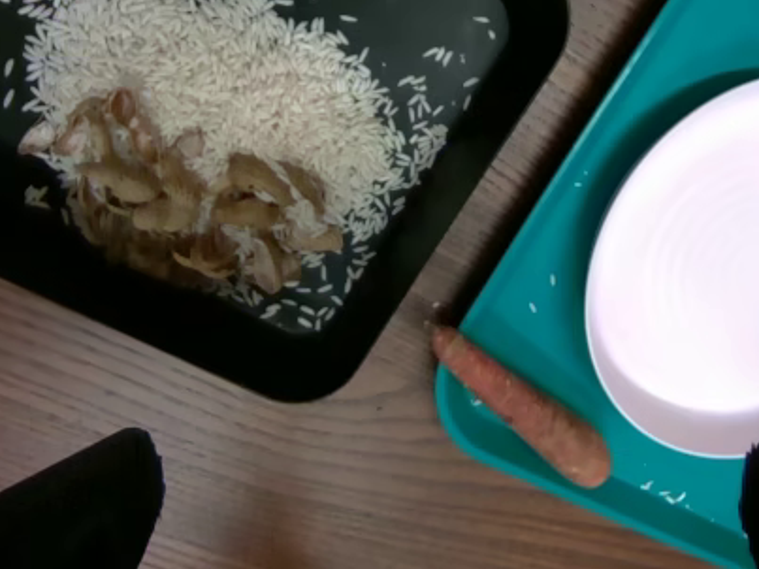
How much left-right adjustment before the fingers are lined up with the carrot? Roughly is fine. 5 centimeters to the right.
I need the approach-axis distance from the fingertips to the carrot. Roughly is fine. 14 centimeters.
